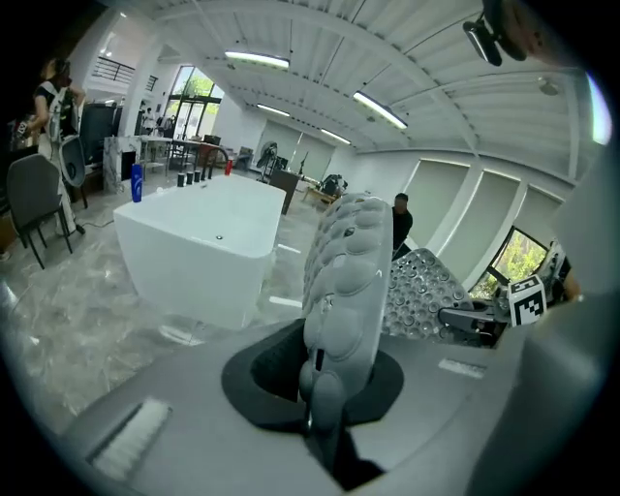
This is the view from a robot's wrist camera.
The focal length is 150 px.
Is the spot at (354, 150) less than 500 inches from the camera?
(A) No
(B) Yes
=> (B) Yes
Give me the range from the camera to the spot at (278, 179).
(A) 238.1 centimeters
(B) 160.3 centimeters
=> (A) 238.1 centimeters
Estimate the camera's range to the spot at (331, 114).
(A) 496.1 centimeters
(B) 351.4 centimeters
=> (B) 351.4 centimeters
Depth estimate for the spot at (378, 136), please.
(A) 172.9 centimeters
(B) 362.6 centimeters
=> (B) 362.6 centimeters
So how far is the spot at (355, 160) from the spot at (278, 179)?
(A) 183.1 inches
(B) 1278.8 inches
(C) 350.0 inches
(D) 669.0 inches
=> (A) 183.1 inches
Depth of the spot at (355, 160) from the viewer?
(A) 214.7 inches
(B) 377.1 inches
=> (A) 214.7 inches
